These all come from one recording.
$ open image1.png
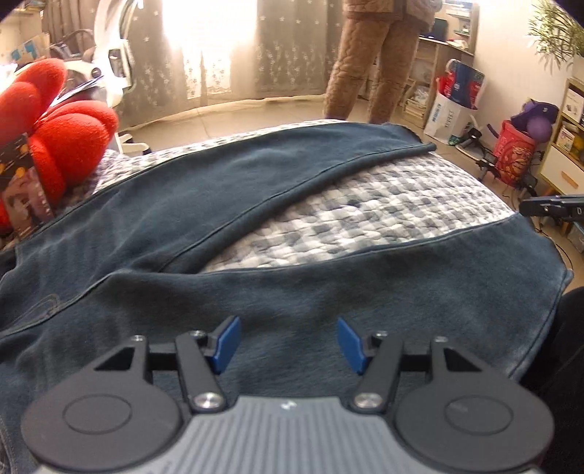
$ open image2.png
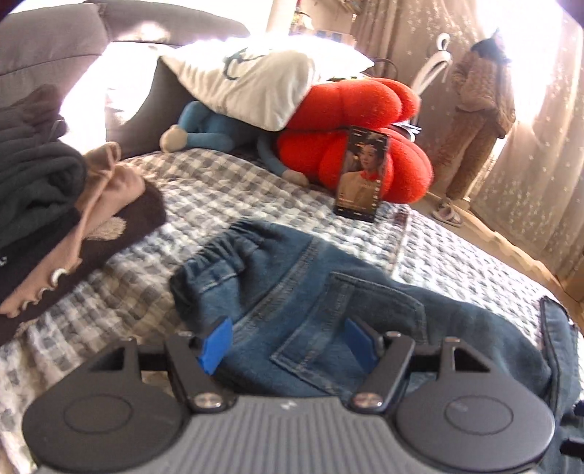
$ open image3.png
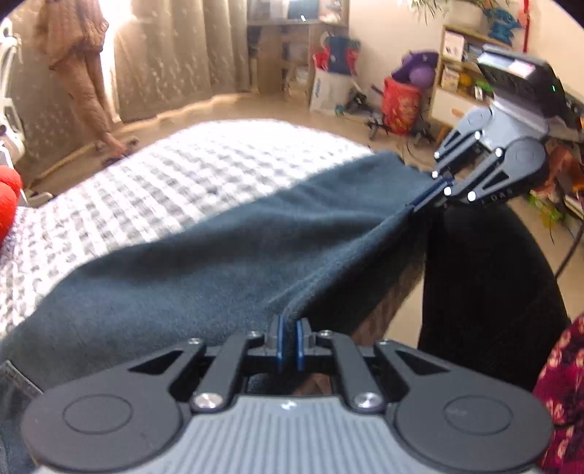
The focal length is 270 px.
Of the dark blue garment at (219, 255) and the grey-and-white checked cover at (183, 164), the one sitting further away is the grey-and-white checked cover.
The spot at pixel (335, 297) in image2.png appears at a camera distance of 0.230m.
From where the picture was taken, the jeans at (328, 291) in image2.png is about 0.234m away.
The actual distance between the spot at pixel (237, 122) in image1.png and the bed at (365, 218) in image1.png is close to 1.586m.
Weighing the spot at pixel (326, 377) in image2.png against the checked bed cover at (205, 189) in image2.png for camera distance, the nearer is the spot at pixel (326, 377) in image2.png.
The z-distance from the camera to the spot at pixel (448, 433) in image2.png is 0.045m.
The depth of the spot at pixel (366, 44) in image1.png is 0.902m.
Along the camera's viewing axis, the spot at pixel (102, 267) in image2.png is 0.257m out.
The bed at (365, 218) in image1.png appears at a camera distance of 0.281m.
